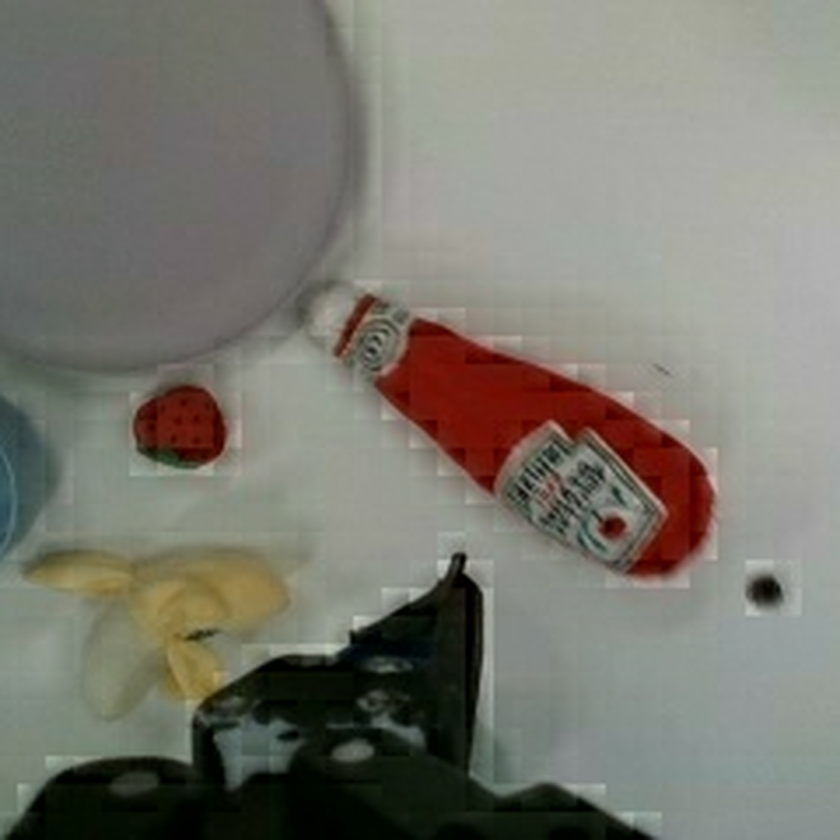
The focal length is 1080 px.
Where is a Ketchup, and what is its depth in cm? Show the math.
Pixel: (596, 477)
Edges: (314, 307), (701, 540)
Span in pixels = sqrt((701 - 314)**2 + (540 - 307)**2) = 452 px
True span ~ 22.5 cm
Depth = focal length * true span / span in pixels = 1080 * 22.5 / 452 = 53.8 cm
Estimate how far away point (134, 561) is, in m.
0.551
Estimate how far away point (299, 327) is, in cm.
56.9
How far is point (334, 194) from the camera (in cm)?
54.2
